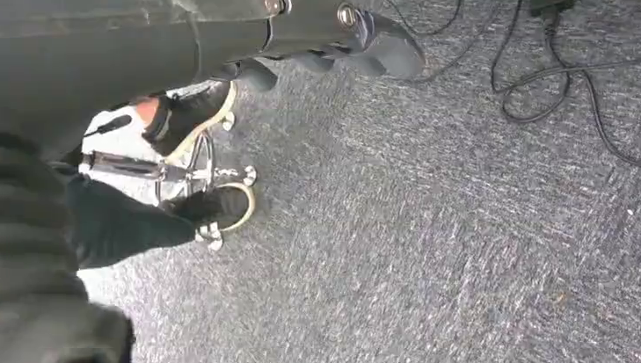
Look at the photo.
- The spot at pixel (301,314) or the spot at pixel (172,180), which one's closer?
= spot at pixel (301,314)
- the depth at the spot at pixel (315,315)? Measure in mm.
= 791
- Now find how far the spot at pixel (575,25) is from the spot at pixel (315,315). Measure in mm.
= 695
